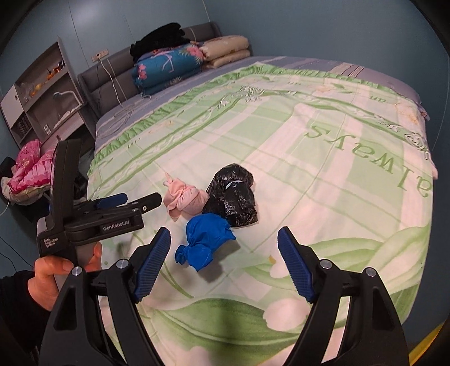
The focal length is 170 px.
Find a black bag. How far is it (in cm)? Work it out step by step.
Pixel: (234, 194)
Edge pixels: (208, 198), (253, 193)
Apparent span = sqrt((253 - 208)^2 + (198 - 193)^2) = 45 px
Physical span ≈ 6.8 cm
Depth = focal length * physical span / apparent span = 170 * 6.8 / 45 = 25.7 cm
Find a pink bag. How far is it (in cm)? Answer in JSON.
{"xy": [185, 198], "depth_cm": 26.2}
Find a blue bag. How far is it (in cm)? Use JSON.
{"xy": [206, 239], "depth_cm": 21.1}
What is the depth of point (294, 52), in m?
1.223
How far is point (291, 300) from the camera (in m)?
0.155
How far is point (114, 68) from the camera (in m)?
1.244
